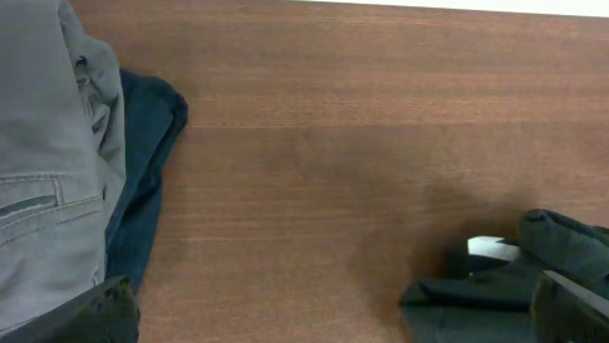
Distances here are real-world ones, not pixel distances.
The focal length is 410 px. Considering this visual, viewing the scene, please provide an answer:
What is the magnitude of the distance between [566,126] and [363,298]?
1.000ft

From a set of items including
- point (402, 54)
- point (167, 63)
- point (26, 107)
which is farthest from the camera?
point (402, 54)

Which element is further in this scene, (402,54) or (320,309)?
(402,54)

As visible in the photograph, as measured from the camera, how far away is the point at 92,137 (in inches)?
11.03

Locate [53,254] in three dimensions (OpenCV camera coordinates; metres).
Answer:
(-0.146, 0.048, 0.252)

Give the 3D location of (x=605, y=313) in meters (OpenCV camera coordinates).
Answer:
(0.053, 0.025, 0.069)

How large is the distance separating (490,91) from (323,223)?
242mm

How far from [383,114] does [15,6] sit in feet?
1.00

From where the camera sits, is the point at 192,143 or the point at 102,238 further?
the point at 192,143

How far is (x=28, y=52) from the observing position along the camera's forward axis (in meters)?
0.26

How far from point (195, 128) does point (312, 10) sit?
0.18 metres

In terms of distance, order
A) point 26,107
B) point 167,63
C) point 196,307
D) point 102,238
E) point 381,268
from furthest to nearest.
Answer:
point 167,63
point 381,268
point 196,307
point 102,238
point 26,107

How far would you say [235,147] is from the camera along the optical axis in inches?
14.91

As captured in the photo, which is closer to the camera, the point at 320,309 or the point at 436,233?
the point at 320,309

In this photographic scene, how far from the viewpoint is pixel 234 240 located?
13.98 inches

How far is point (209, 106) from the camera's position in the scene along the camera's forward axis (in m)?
0.39

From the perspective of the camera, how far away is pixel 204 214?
359mm

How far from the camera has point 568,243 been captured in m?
0.31

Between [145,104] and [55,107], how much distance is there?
7.5 cm

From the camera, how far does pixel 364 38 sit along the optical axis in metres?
0.43

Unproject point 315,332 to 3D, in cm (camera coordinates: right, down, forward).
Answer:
(1.0, 13.2, 34.3)

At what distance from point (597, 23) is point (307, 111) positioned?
413mm

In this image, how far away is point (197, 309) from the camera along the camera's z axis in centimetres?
33.7
